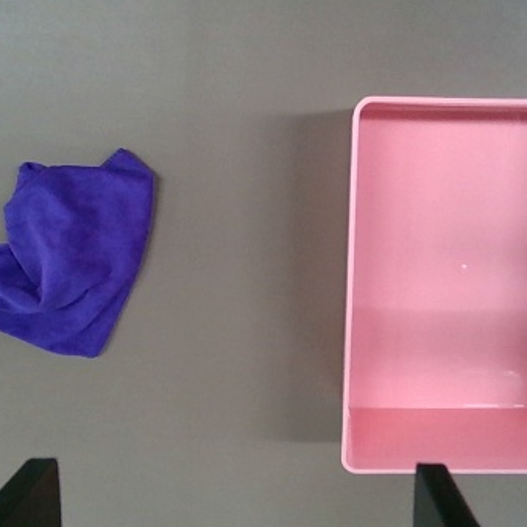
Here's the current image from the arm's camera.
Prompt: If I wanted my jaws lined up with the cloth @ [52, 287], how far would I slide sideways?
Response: Maybe 7.7 inches to the left.

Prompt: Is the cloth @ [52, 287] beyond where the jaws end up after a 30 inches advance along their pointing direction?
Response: No.

